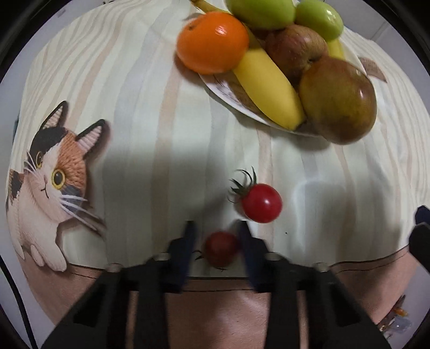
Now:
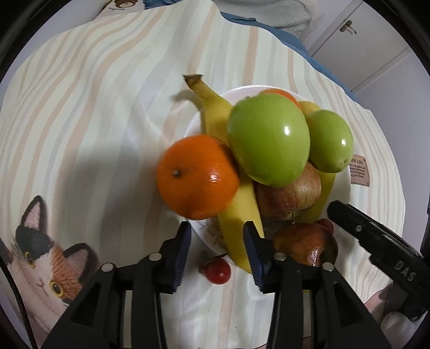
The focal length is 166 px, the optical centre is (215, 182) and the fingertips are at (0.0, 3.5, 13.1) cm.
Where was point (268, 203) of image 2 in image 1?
[279, 50]
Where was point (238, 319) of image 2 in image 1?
[285, 220]
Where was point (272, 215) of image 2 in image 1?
[288, 60]
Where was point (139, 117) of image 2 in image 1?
[157, 31]
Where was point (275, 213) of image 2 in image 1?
[290, 55]
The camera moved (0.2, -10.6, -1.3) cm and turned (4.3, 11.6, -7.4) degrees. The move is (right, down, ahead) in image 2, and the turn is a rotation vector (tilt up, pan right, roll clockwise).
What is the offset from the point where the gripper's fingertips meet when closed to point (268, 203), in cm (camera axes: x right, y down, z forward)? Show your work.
Match in image 1: (279, 50)
Lens distortion: too large to triangulate
Depth ≈ 12.1 cm
Right of the camera ≈ 4.0 cm
Down from the camera ≈ 1.6 cm
From the fingertips = (right, down, depth) − fingertips = (4.0, 1.6, 12.1) − (0.0, 3.5, 13.1) = (4.0, -1.9, -1.0) cm
Would the fingertips close on that exact spot? no
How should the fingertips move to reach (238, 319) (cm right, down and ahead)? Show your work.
Match in image 1: (285, 220)
Lens distortion: too large to triangulate
Depth ≈ 12.7 cm
Right of the camera ≈ 2.4 cm
Down from the camera ≈ 14.3 cm
From the fingertips = (right, down, depth) − fingertips = (2.4, 14.3, 12.7) − (0.0, 3.5, 13.1) = (2.4, 10.8, -0.4) cm
Would the fingertips close on that exact spot? no
